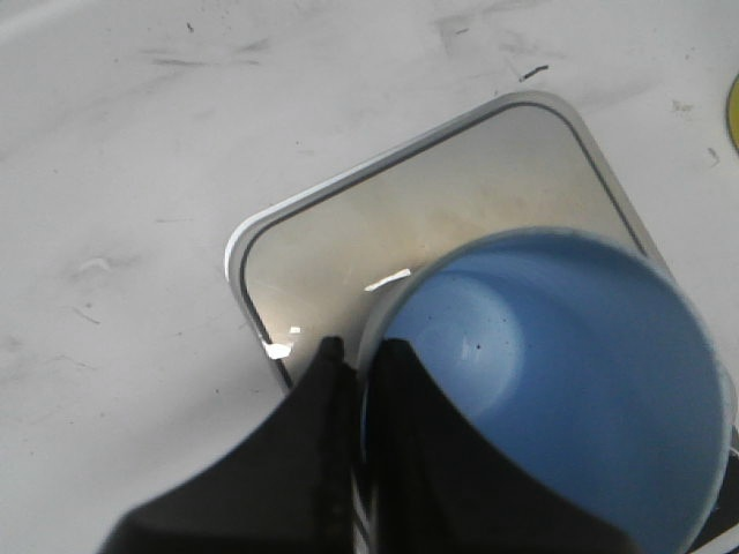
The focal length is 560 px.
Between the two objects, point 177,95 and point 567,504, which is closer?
point 567,504

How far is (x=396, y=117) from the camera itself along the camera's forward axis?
24.5 cm

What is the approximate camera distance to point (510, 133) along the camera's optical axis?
0.208 metres

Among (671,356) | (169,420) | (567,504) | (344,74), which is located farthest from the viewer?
(344,74)

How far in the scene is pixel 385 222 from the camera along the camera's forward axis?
7.83 inches

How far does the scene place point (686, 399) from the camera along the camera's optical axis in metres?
0.133

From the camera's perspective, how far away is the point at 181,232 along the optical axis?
234mm

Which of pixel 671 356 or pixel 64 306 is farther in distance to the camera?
pixel 64 306

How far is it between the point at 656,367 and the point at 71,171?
0.224m

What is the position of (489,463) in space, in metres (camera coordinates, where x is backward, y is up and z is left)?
(-0.076, -0.028, -0.016)

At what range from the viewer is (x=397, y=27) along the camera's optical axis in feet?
0.827

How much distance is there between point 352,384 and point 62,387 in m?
0.164

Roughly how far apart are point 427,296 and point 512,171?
0.184 feet

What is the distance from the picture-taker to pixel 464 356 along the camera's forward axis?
7.51 inches

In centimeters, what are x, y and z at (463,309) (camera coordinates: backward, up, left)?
(-19.0, -2.0, -3.1)

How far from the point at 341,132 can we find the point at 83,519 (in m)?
0.183

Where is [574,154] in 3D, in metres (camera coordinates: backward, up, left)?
(-0.209, 0.036, -0.075)

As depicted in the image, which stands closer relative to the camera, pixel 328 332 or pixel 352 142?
pixel 328 332

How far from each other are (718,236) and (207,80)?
0.757 ft

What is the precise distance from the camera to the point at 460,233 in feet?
0.657

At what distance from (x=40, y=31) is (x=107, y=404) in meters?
0.159

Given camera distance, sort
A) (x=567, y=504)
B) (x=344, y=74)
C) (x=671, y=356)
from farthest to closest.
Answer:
1. (x=344, y=74)
2. (x=671, y=356)
3. (x=567, y=504)

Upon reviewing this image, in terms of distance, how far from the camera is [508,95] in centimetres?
25.1
